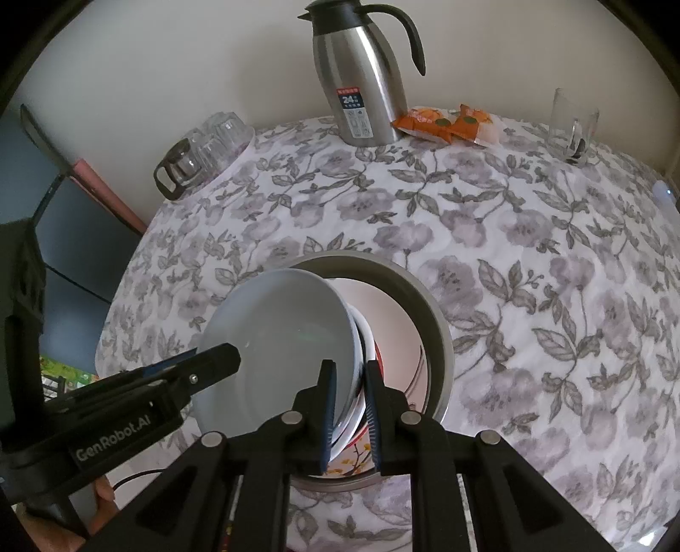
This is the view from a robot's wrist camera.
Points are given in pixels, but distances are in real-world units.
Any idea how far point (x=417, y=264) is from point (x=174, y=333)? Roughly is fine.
14 in.
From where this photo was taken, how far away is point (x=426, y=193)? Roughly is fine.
12 in.
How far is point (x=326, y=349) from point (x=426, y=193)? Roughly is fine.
10 in.
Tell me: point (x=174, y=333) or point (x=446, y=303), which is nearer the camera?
Point (x=446, y=303).
